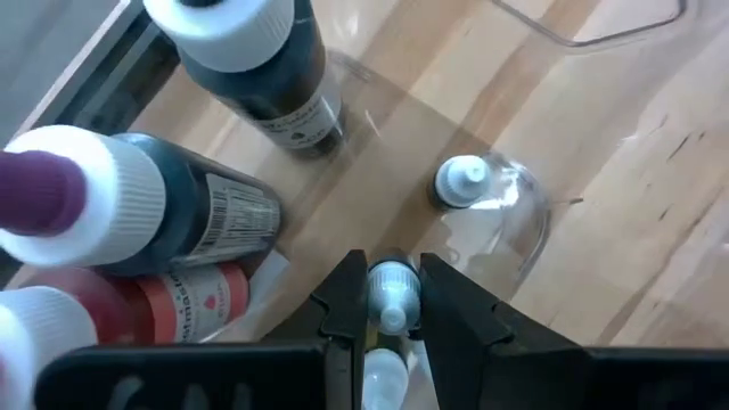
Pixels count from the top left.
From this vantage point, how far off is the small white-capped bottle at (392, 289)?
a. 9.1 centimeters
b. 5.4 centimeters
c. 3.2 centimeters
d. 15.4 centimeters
a
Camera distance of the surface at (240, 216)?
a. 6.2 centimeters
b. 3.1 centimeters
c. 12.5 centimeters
c
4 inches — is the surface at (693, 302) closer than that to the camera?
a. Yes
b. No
b
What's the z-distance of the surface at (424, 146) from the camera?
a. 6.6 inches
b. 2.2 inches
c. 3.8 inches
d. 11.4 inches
a
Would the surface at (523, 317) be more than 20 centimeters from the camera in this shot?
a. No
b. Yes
a
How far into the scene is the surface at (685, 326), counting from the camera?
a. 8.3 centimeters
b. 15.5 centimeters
b
